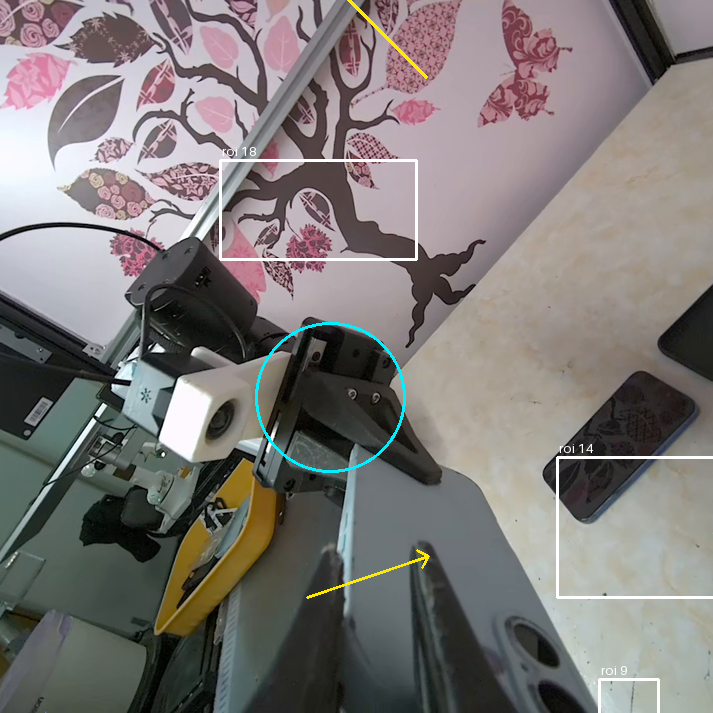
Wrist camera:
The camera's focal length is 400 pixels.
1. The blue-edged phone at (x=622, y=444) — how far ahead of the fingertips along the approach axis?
Roughly 9.3 inches.
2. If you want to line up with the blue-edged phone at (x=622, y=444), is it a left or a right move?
Right.
